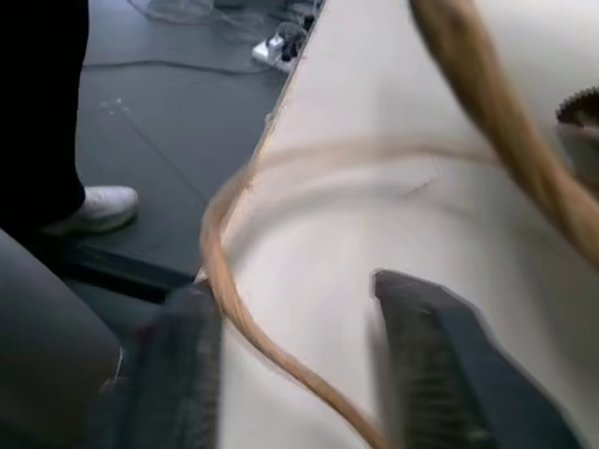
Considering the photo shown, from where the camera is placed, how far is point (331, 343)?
0.345ft

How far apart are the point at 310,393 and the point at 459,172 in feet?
0.273

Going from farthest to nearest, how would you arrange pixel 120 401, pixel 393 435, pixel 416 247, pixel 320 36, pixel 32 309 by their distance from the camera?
pixel 32 309 > pixel 320 36 > pixel 416 247 > pixel 393 435 > pixel 120 401

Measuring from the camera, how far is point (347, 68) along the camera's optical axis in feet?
0.594

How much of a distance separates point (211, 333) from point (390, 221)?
0.234 feet

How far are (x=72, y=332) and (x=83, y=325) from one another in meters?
0.012

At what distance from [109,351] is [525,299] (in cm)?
26.8

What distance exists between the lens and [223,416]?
91 mm

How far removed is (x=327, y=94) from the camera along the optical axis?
0.168 meters

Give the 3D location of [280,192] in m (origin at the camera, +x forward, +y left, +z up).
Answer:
(0.134, 0.005, 0.008)

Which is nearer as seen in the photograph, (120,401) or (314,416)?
(120,401)

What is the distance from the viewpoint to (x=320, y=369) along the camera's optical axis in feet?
0.329

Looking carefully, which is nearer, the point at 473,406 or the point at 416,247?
the point at 473,406

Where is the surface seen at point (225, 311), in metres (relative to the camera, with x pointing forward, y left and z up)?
(0.101, 0.014, -0.016)

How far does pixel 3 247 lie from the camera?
0.264 metres

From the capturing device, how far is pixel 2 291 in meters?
0.254

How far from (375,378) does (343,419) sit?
0.44 inches

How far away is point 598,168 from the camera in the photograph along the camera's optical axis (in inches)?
5.58

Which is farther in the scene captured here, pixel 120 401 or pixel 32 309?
pixel 32 309

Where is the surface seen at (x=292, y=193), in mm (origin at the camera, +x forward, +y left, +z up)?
(135, 2, 8)

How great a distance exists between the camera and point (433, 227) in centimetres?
13.7

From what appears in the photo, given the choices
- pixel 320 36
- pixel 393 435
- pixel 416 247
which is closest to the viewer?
pixel 393 435
